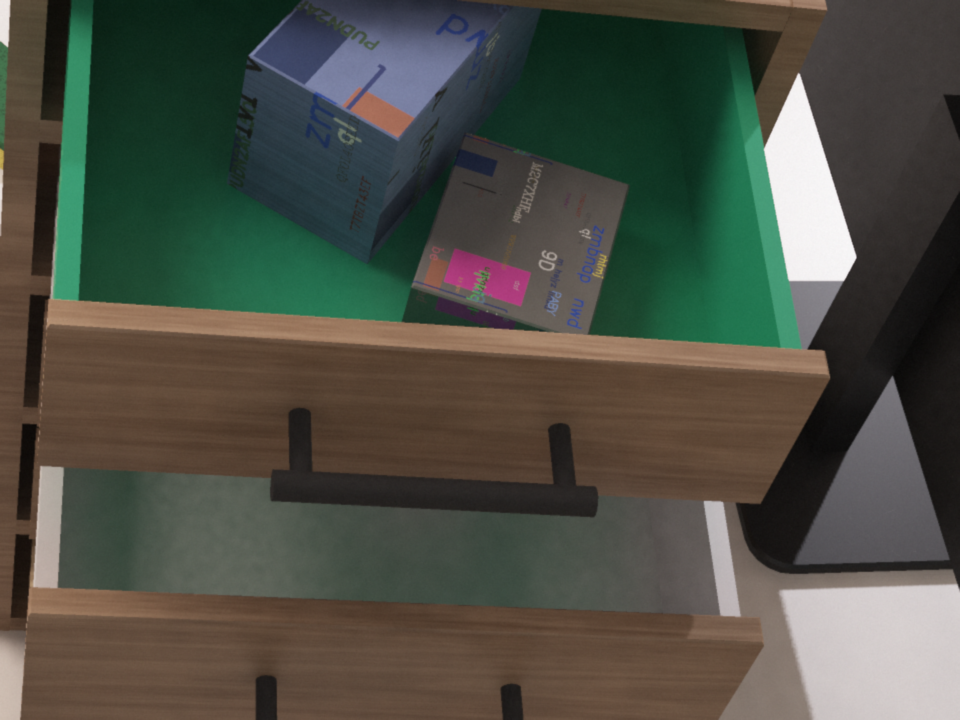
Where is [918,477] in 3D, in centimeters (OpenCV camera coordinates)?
(27.6, 7.4, 138.9)

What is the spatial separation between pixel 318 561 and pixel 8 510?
27.2 centimetres

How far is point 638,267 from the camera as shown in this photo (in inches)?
35.27

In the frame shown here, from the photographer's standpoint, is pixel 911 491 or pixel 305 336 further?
pixel 911 491

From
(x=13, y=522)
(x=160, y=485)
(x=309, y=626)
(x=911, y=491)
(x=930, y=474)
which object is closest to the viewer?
(x=309, y=626)

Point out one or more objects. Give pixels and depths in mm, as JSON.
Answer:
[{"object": "box", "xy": [517, 243], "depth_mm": 855}]

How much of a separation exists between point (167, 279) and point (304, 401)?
10.9 cm

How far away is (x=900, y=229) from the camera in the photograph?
4.118 feet

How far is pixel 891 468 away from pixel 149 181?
662 mm

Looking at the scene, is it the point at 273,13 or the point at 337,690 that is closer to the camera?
the point at 337,690

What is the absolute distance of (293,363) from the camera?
746 millimetres

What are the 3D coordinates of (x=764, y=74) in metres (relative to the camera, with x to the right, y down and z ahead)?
(0.114, -0.115, 0.889)

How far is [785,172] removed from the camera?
1537 millimetres

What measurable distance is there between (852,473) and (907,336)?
12.4 centimetres

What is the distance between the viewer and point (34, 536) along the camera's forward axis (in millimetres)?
1114

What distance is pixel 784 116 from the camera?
1.570m

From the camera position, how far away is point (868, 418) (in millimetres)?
1409

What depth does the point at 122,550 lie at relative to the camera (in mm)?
888
